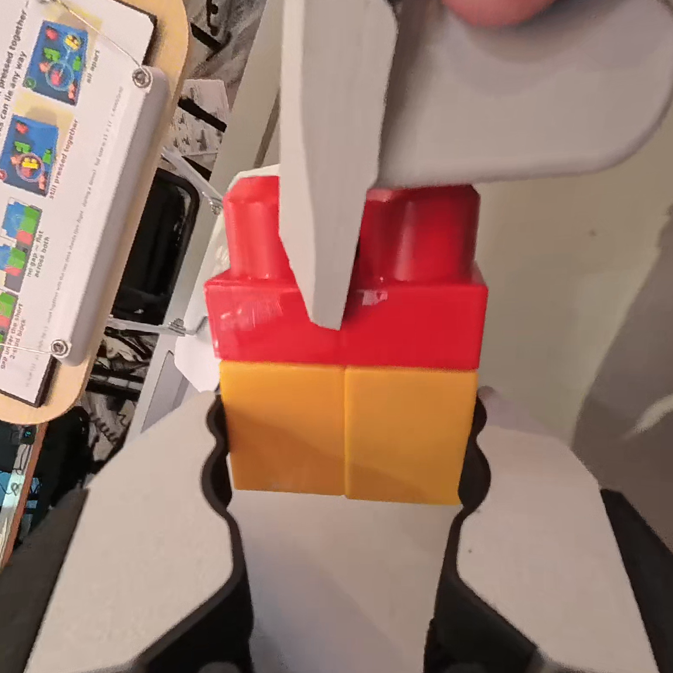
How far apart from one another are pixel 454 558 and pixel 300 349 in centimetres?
5.9

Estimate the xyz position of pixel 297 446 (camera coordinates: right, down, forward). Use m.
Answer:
(-0.010, 0.030, 0.119)

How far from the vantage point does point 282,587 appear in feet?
0.886

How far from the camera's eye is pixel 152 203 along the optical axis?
6.147 ft

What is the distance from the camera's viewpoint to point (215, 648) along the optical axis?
63mm

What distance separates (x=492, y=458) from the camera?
9.2 cm

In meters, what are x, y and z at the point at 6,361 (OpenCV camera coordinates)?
(-0.248, 0.025, 0.363)

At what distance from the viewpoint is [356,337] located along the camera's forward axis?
10.9cm

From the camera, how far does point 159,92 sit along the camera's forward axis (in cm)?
35.9

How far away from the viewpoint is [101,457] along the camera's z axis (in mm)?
3057

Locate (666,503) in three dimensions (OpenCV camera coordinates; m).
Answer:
(0.101, 0.052, 0.134)

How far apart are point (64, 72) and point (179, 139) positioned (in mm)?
2132

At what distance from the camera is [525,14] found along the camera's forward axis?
0.072 m

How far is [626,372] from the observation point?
6.25 inches

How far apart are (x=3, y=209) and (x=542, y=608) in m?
0.418

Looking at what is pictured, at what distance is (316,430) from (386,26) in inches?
3.16
